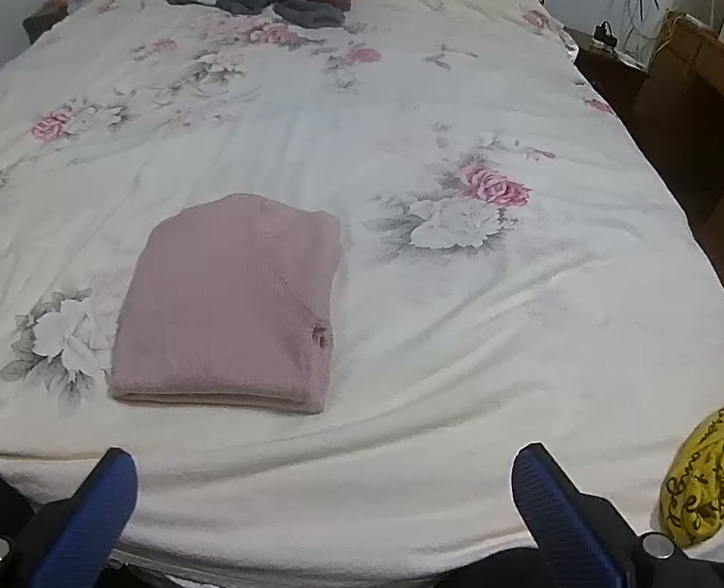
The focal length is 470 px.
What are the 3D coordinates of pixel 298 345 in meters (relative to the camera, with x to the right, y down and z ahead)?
(-0.063, 0.051, 0.463)

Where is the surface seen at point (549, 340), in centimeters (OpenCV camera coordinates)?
(22.5, 5.3, 52.5)

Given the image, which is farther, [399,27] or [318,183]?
[399,27]

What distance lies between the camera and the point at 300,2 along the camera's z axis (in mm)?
1201

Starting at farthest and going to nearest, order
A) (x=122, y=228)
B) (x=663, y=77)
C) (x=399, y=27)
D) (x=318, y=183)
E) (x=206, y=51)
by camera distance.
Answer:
1. (x=663, y=77)
2. (x=399, y=27)
3. (x=206, y=51)
4. (x=318, y=183)
5. (x=122, y=228)

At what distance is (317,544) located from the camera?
37.2 cm

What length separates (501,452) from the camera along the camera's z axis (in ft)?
1.42

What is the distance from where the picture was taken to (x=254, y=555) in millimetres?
366

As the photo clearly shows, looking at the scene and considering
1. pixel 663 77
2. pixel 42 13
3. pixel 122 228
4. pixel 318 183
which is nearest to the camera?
pixel 122 228

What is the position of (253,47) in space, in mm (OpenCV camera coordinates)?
(-261, -625, 1039)

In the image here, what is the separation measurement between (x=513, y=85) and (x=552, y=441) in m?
0.90

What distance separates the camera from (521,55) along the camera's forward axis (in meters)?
1.20

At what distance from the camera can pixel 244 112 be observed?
842 millimetres

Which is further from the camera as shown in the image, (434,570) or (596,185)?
(596,185)

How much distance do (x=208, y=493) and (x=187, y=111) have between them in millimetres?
731

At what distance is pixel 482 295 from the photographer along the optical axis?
55.7cm

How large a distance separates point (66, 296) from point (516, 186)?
67.8cm

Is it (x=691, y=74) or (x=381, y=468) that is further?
(x=691, y=74)

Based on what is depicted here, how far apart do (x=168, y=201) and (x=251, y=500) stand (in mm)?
449

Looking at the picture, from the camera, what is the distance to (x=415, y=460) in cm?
42.1

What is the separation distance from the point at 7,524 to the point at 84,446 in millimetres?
126

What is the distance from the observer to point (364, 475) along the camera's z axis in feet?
1.35

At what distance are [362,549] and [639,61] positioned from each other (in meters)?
2.35
